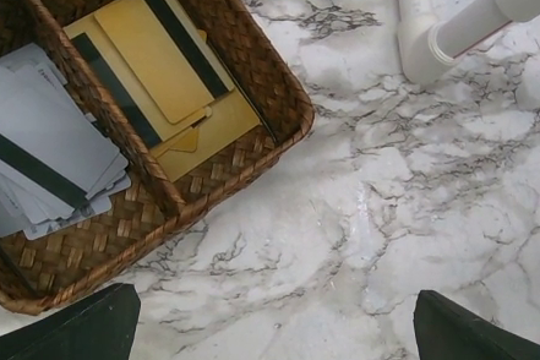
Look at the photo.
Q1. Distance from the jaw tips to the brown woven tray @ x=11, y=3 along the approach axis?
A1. 18.5 centimeters or so.

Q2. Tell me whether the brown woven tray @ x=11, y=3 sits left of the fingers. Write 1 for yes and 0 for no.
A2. 1

